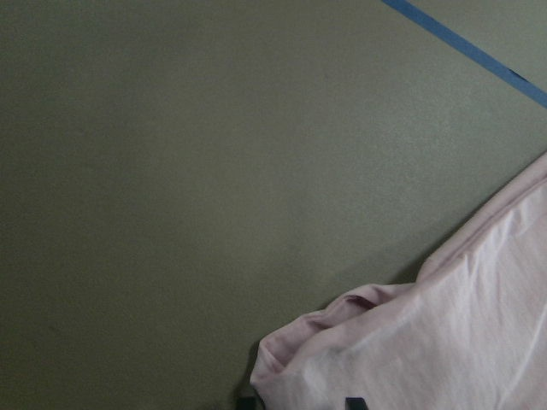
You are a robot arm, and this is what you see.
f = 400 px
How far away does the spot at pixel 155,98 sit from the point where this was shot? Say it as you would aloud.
one hundred eighty-two millimetres

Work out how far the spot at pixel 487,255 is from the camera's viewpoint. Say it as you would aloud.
two hundred two millimetres

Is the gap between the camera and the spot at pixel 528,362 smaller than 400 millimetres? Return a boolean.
true

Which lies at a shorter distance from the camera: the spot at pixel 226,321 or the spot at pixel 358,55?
the spot at pixel 226,321

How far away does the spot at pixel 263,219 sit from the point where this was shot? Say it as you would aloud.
one hundred eighty-one millimetres

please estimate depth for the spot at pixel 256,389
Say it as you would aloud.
one hundred sixty millimetres

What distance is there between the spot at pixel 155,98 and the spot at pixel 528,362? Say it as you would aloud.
two hundred twenty millimetres

